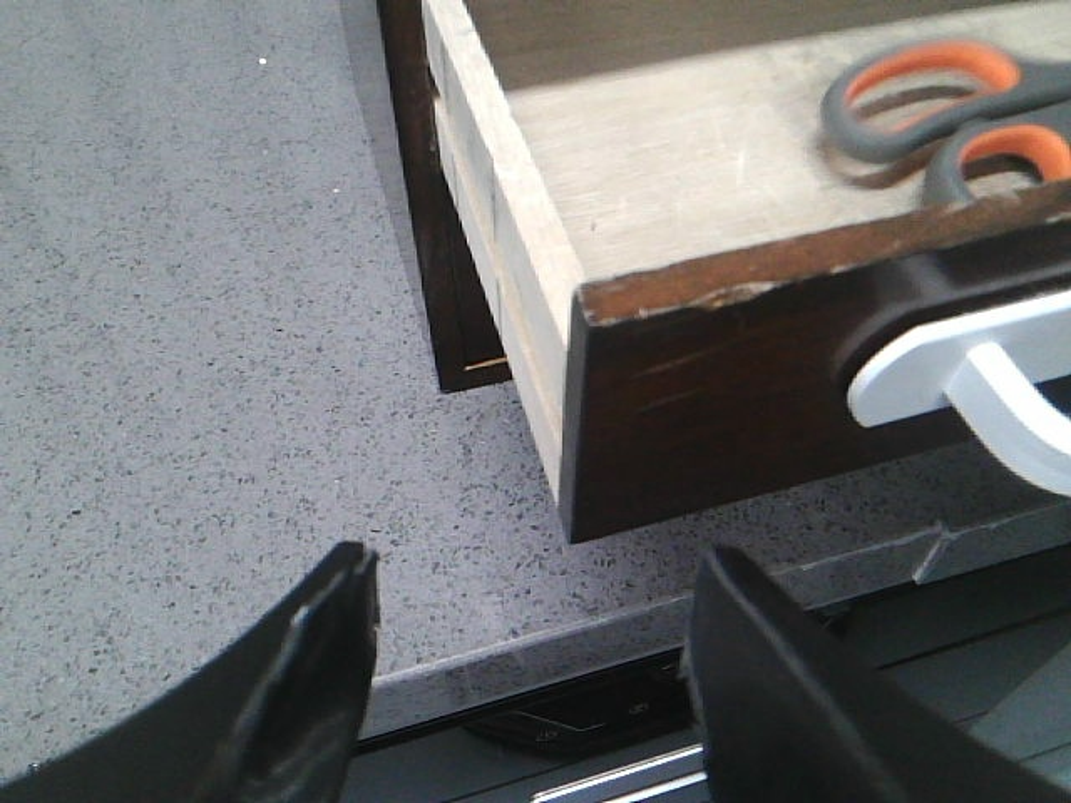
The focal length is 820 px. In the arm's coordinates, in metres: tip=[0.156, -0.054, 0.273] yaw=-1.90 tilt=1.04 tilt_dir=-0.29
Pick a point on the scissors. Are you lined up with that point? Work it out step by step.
Scissors: pixel (1016, 116)
Spot straight below the gripper: below the picture
Gap right in the picture ≈ 0.150 m
Gap up in the picture ≈ 0.183 m
Picture right, in the arm's axes = (cos(yaw), sin(yaw)) = (cos(-1.90), sin(-1.90)) = (-0.323, -0.946)
Picture up, in the arm's axes = (-sin(yaw), cos(yaw)) = (0.946, -0.323)
Move = gap right × picture right + gap up × picture up = 0.150 × (-0.323, -0.946) + 0.183 × (0.946, -0.323) = (0.125, -0.201) m
New position = tip + move = (0.156, -0.054) + (0.125, -0.201) = (0.281, -0.255) m
Length of the move = √(0.125² + (-0.201)²) = 0.237 m
Lined up (within 0.02 m)? 0.237 ≥ 0.02, so no
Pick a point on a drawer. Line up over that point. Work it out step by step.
Drawer: pixel (693, 271)
Spot straight below the gripper: below the picture
Gap right in the picture ≈ 0.026 m
Gap up in the picture ≈ 0.050 m
Picture right, in the arm's axes = (cos(yaw), sin(yaw)) = (cos(-1.90), sin(-1.90)) = (-0.323, -0.946)
Picture up, in the arm's axes = (-sin(yaw), cos(yaw)) = (0.946, -0.323)
Move = gap right × picture right + gap up × picture up = 0.026 × (-0.323, -0.946) + 0.050 × (0.946, -0.323) = (0.039, -0.041) m
New position = tip + move = (0.156, -0.054) + (0.039, -0.041) = (0.195, -0.095) m
Length of the move = √(0.039² + (-0.041)²) = 0.057 m
Lined up before moving (within 0.02 m)? 0.057 ≥ 0.02, so no
